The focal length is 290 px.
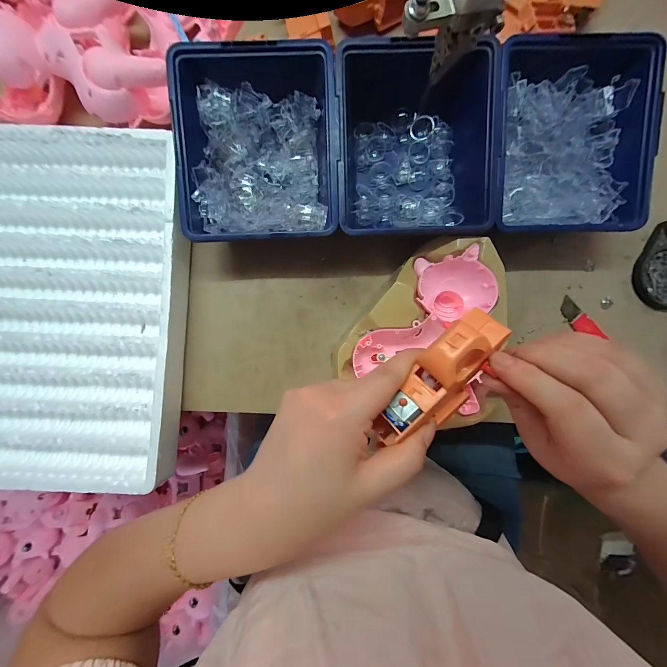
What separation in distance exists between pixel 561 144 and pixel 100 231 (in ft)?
1.605

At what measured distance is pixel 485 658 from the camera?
0.161 meters

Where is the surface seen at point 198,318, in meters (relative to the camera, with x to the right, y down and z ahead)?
(-0.148, -0.016, 0.318)

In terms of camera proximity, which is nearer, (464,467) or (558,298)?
(558,298)

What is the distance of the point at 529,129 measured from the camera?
29.2 centimetres

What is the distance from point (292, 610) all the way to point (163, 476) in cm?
17.7

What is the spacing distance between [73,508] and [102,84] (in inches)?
30.22

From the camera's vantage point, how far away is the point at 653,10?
334 millimetres

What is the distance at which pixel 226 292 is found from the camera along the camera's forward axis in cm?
31.9

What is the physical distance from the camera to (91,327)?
30.7 centimetres

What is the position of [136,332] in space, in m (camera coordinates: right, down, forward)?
(-0.209, -0.001, 0.309)

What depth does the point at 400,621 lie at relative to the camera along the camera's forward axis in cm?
17.5

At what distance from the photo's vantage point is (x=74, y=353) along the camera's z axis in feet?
1.004

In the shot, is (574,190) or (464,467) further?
(464,467)

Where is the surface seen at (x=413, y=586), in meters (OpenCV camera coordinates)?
(0.053, 0.169, 0.194)

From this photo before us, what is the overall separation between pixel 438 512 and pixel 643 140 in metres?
0.406

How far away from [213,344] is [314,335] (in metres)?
0.111

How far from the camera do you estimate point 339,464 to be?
140 millimetres

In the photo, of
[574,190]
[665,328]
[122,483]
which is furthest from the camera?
[665,328]

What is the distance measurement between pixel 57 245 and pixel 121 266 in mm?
59

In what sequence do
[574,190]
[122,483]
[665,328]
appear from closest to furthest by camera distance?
[122,483], [574,190], [665,328]

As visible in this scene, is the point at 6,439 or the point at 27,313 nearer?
the point at 6,439

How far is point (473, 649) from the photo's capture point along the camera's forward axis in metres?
0.165
